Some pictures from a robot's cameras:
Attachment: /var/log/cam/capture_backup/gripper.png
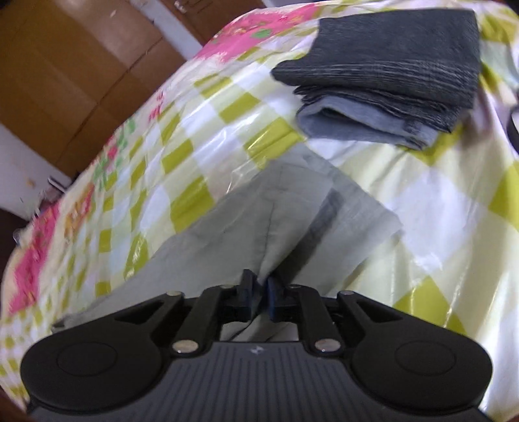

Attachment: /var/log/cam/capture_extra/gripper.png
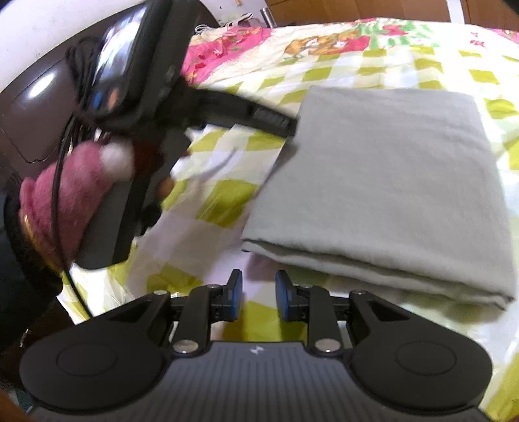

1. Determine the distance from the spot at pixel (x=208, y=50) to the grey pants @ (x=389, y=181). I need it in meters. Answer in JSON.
{"value_m": 1.071}
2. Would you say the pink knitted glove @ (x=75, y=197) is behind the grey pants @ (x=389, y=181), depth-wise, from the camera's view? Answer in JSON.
{"value": false}
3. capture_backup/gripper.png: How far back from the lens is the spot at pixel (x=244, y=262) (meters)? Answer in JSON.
{"value_m": 0.159}
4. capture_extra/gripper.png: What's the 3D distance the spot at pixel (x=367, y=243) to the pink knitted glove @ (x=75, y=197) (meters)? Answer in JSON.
{"value_m": 0.176}
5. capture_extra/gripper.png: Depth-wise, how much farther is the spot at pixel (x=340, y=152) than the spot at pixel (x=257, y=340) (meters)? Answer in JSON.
{"value_m": 0.038}
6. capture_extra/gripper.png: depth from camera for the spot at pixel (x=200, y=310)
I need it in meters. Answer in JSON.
{"value_m": 0.077}
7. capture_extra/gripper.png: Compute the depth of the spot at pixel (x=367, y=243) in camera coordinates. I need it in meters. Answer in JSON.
{"value_m": 0.128}
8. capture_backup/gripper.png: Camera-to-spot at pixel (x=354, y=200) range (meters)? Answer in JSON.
{"value_m": 0.147}
